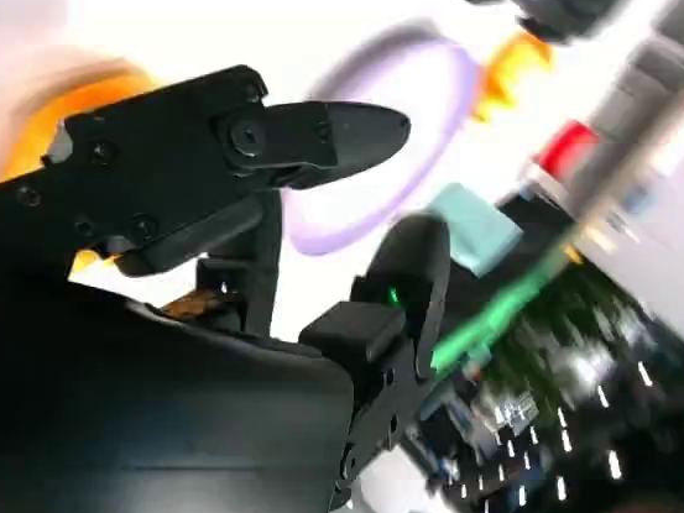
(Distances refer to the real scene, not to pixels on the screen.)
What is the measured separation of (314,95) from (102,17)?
13.2cm

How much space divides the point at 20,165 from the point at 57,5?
65 millimetres

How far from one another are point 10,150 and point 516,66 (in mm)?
387

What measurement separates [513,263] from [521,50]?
0.725 metres

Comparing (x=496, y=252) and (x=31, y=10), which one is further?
(x=496, y=252)

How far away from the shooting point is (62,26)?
177 mm

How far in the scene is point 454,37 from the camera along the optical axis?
364 millimetres

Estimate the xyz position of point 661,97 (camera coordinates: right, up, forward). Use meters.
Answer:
(1.297, 0.651, 1.915)

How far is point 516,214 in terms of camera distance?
3.735ft

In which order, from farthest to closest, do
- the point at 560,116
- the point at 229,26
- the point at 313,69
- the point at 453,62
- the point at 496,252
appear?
1. the point at 560,116
2. the point at 496,252
3. the point at 453,62
4. the point at 313,69
5. the point at 229,26

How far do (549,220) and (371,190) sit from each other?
834 mm

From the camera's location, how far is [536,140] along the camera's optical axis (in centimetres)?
72.3

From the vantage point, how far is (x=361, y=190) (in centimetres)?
42.1

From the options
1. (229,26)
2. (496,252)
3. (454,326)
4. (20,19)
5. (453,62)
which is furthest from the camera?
(454,326)

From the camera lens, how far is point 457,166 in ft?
1.857

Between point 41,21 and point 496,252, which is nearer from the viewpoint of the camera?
point 41,21

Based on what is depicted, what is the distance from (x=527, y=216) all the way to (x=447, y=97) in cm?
81.4

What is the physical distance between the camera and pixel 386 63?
293mm

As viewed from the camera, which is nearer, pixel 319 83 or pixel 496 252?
pixel 319 83

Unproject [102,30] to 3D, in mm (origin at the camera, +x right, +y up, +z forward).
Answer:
(-90, 86, 187)

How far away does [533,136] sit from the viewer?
0.697 m

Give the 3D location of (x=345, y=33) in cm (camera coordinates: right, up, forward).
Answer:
(0.2, 12.7, 27.7)

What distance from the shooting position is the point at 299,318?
55.3 centimetres
